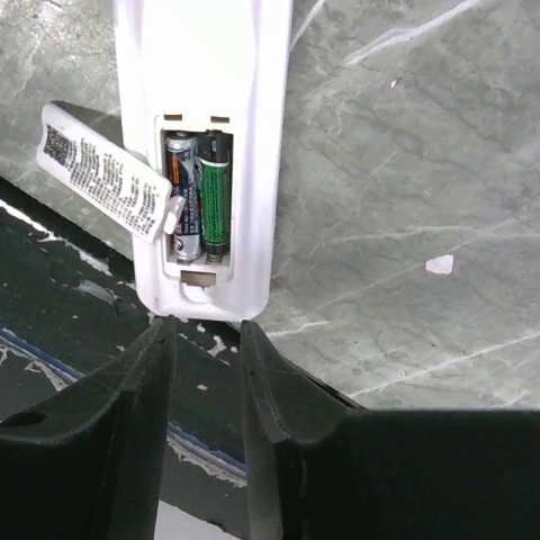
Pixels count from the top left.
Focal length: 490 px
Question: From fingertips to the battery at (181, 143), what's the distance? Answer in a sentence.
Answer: The distance from the fingertips to the battery at (181, 143) is 2.2 in.

